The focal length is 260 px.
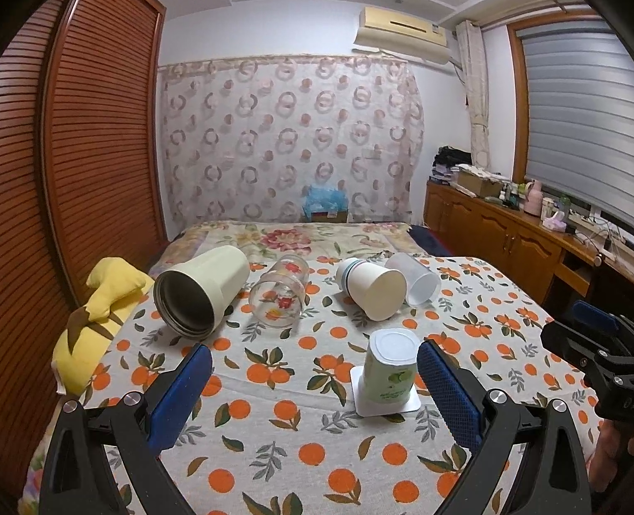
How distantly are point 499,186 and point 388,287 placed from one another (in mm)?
1856

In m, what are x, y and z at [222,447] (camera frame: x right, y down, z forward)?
(-0.078, 0.155, 0.158)

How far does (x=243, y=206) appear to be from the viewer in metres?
2.170

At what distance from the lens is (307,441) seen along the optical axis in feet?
0.563

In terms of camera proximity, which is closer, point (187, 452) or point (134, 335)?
point (187, 452)

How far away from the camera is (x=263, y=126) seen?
1.914 metres

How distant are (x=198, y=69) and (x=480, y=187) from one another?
8.103 ft

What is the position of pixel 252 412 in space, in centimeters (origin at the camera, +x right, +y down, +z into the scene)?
(-5.9, 13.9, 19.5)

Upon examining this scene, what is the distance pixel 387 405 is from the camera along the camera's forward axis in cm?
20.3

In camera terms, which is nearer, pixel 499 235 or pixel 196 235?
pixel 196 235

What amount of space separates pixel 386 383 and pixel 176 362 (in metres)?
0.223

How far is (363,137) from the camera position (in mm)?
2030

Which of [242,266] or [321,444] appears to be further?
[242,266]

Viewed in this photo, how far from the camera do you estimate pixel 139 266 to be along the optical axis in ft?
3.200

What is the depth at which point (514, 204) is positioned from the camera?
145.4 centimetres

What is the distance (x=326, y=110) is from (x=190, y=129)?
117.8cm

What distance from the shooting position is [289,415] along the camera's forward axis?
0.640 ft

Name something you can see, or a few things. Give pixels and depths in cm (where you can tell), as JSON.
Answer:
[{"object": "slatted wooden wardrobe", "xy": [86, 155]}, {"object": "wooden sideboard", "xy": [506, 234], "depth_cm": 128.8}, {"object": "cream steel-lined tumbler", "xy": [199, 295]}, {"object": "frosted plastic cup", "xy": [415, 280], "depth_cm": 32.8}, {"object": "flowered glass", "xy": [279, 290]}, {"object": "flowered bedspread", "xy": [299, 237], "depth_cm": 136.4}]
